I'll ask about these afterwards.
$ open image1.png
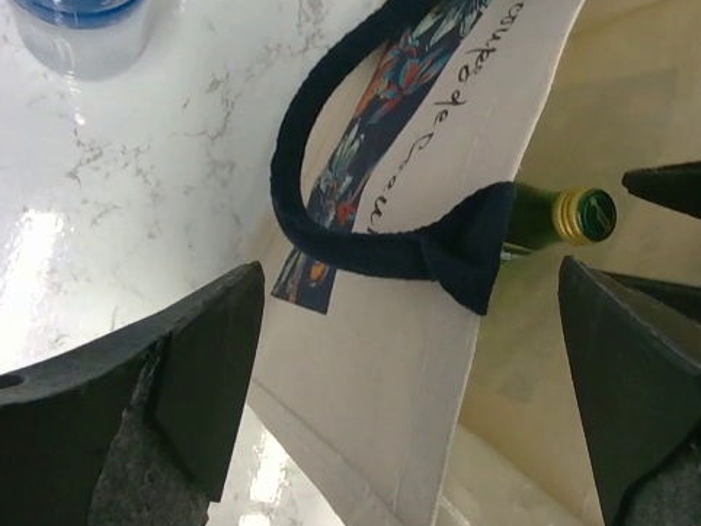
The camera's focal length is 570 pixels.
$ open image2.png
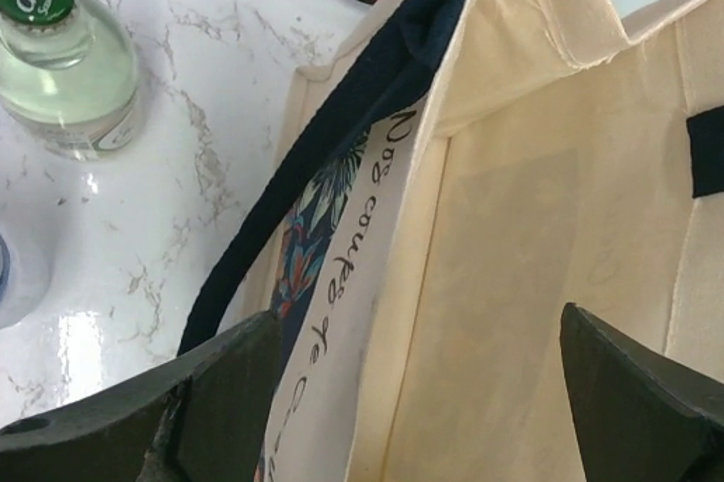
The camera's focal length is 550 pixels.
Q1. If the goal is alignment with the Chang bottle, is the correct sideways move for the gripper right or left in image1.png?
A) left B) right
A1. B) right

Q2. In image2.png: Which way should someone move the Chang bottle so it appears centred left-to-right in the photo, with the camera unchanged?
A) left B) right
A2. B) right

